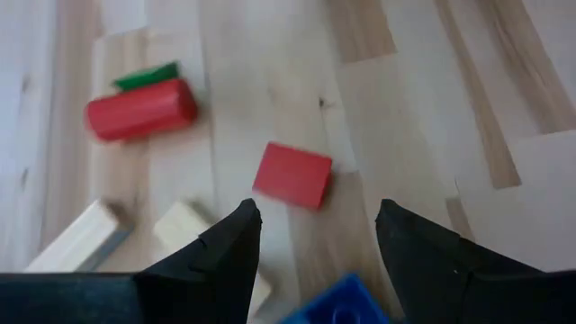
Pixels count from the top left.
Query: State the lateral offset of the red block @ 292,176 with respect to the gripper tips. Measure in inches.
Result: Left 0.4 inches
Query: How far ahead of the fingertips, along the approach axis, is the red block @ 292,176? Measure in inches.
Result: 2.0 inches
